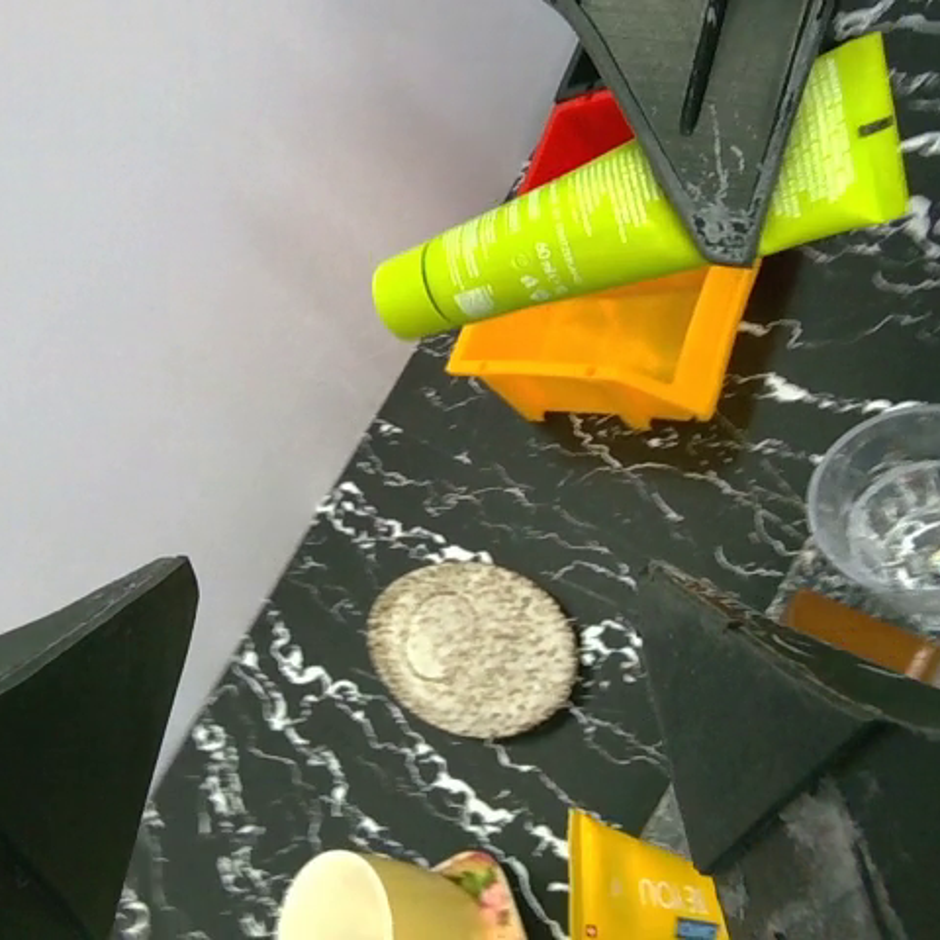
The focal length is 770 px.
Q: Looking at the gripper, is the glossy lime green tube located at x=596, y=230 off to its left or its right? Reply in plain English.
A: The glossy lime green tube located at x=596, y=230 is positioned to the gripper's right.
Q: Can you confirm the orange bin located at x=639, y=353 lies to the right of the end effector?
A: Yes
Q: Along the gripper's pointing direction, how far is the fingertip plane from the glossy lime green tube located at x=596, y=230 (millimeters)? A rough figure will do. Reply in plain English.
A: Ignoring sideways offset, the glossy lime green tube located at x=596, y=230 is ahead of the fingertips along the tool axis by 103 millimeters.
